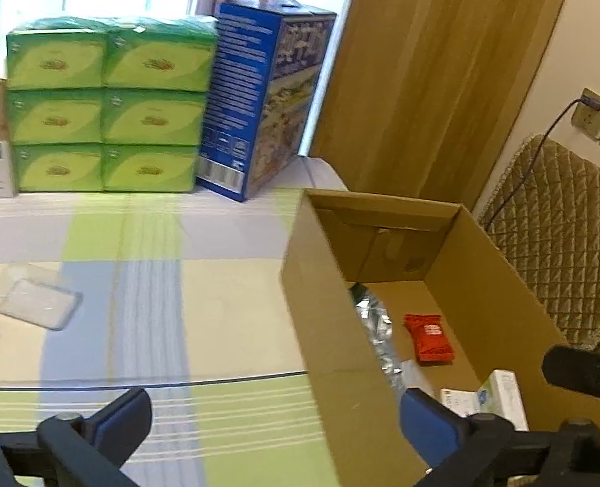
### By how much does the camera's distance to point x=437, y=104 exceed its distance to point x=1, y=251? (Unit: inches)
roughly 15.2 inches

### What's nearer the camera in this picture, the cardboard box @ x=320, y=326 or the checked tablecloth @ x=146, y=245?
the cardboard box

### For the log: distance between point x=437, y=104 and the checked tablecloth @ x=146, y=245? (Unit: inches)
roughly 24.9 inches

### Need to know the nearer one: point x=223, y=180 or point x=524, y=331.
point x=524, y=331

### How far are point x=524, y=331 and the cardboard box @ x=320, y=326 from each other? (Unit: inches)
roughly 8.6 inches

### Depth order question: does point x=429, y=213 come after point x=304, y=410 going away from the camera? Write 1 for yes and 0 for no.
1

